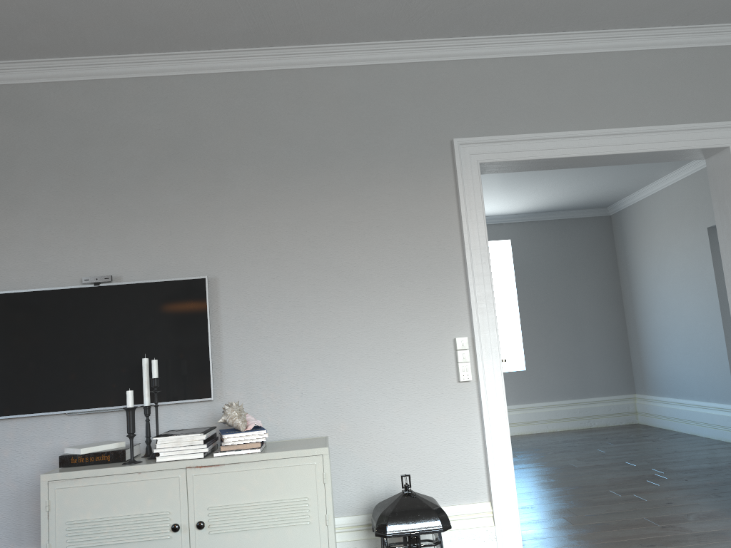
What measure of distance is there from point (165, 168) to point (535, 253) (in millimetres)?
5829

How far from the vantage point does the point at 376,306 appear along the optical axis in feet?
10.5

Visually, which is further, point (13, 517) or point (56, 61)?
point (56, 61)

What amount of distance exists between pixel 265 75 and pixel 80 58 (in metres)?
0.93

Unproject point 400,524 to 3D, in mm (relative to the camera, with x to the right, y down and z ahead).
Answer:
(142, 1022, 2543)

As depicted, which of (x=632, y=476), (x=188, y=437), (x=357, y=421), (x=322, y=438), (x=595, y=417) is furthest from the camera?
(x=595, y=417)

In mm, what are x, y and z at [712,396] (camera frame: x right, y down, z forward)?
(3479, 1270, 6354)

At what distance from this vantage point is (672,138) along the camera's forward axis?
3.41 metres

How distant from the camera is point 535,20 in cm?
324

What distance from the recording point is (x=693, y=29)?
3457 millimetres

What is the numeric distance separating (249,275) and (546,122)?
177 centimetres

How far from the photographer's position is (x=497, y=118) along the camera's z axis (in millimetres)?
3389

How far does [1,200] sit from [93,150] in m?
0.51

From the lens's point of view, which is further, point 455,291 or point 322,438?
point 455,291

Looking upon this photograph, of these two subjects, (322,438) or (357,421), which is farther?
(357,421)

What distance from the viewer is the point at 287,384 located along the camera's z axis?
3.13m

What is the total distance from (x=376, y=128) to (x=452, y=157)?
431 mm

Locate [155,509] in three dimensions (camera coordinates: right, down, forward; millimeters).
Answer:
(-838, 957, 2524)

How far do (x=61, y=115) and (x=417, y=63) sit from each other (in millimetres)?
1873

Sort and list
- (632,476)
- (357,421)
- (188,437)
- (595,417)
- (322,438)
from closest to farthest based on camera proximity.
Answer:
(188,437) < (322,438) < (357,421) < (632,476) < (595,417)

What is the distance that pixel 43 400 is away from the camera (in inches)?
119

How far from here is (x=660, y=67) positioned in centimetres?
349

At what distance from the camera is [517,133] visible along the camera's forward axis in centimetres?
338
